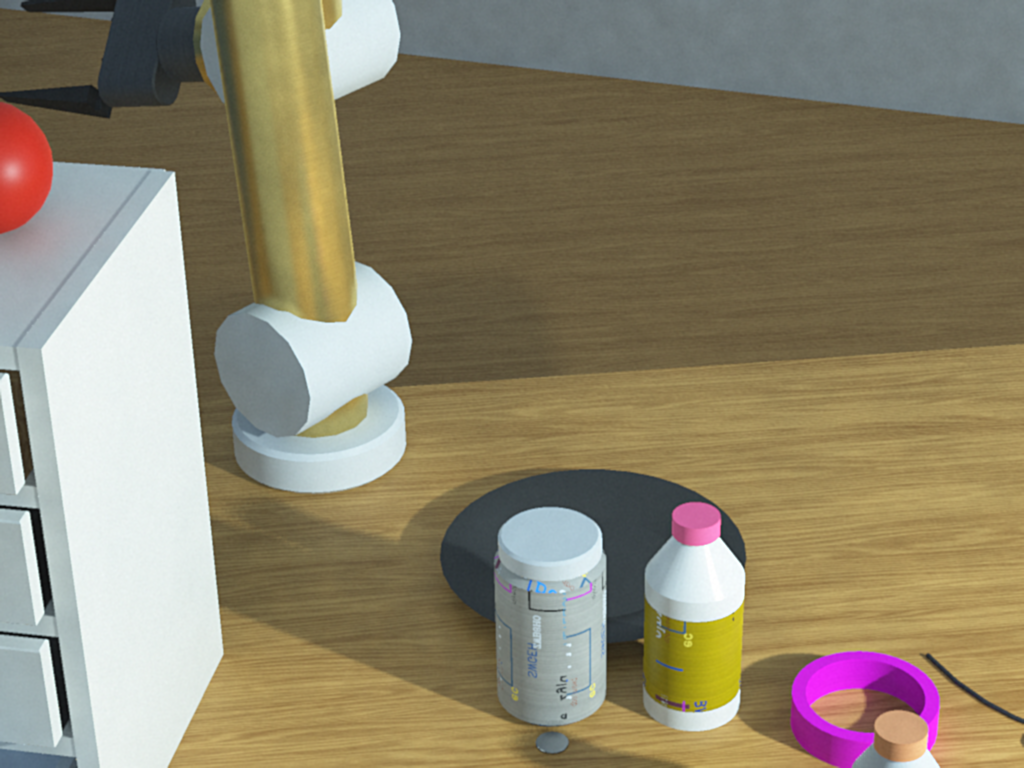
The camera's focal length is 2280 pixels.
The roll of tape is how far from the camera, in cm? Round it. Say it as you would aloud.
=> one hundred fifty centimetres
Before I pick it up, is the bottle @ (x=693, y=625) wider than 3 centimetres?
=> yes
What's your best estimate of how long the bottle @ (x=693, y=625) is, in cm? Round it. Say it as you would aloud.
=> fifteen centimetres
